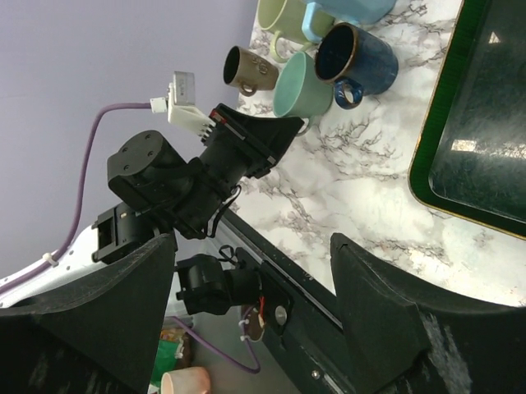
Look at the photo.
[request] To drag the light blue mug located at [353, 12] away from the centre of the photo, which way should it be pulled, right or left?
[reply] Right.
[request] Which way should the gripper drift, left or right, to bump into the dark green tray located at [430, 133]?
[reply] Right.
